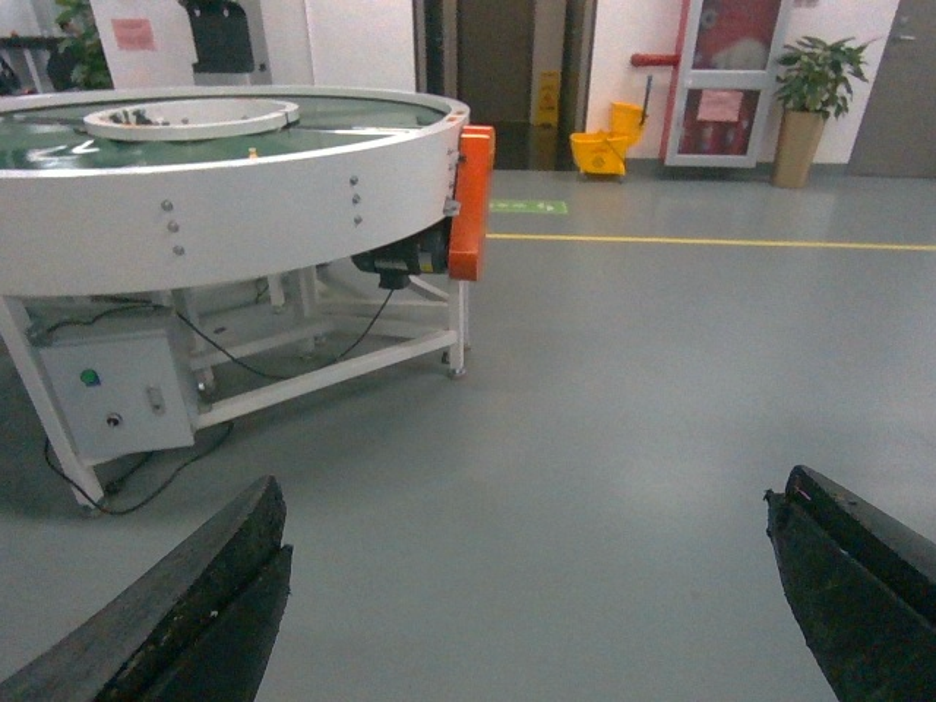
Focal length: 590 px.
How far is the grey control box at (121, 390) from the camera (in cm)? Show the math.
Actual span ≈ 31.8 cm
Opposite edges: (107, 319), (134, 452)
Apparent span = sqrt((134 - 107)^2 + (452 - 319)^2) = 136 px
Depth = focal length * actual span / apparent span = 590 * 31.8 / 136 = 138.0 cm
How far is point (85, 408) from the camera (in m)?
1.298
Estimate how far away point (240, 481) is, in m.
1.542
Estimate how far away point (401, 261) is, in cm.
165.9
